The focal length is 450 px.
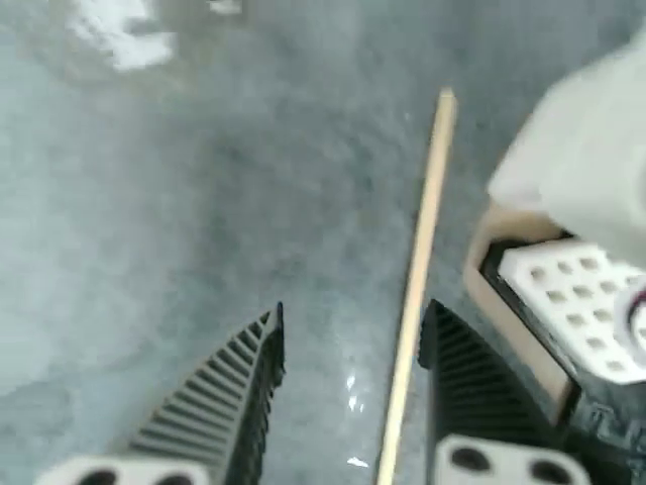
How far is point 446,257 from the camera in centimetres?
17.5

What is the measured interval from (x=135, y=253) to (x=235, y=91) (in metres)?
0.075

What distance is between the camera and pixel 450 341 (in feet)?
0.359

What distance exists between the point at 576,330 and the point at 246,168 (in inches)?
5.25

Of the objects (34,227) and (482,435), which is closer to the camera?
(482,435)

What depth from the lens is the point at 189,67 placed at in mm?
177

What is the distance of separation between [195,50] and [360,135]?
0.072 m

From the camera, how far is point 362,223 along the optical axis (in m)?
0.176

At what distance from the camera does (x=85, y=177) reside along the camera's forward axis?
181mm

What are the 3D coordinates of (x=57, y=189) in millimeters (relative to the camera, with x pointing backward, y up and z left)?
(-182, 21, 105)

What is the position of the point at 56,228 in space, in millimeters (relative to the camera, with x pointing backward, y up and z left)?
(-183, 6, 106)

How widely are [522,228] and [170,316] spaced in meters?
0.141

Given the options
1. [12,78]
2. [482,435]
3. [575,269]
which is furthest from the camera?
[12,78]

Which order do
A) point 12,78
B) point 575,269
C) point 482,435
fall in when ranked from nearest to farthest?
point 482,435, point 575,269, point 12,78

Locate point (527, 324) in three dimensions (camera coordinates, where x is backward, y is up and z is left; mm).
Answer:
(-175, -31, -79)

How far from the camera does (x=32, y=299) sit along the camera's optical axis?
185 mm

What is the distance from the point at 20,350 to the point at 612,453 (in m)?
0.237

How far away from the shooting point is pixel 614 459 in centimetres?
17.4

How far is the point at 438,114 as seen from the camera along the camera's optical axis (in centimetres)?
17.2

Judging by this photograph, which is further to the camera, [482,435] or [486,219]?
[486,219]

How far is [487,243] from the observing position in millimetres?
174

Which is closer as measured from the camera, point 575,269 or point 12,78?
point 575,269

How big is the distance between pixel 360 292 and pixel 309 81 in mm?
84
